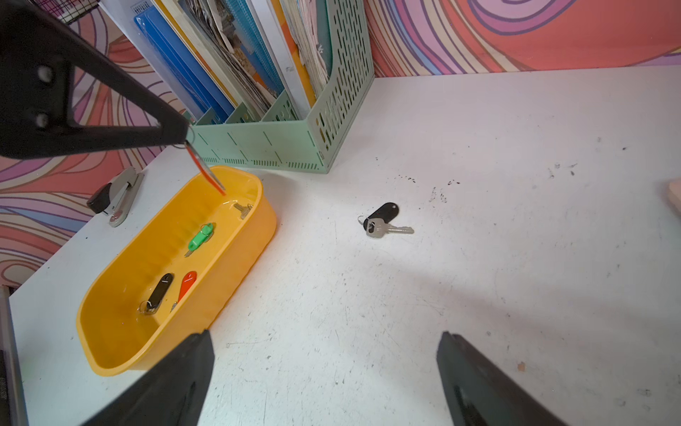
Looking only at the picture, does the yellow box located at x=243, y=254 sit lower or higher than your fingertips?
Higher.
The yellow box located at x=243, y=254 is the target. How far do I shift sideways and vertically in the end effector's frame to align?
10.7 centimetres to the left, 8.6 centimetres down.
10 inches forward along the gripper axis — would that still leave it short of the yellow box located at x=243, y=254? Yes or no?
no
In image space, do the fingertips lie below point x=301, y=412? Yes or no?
No.
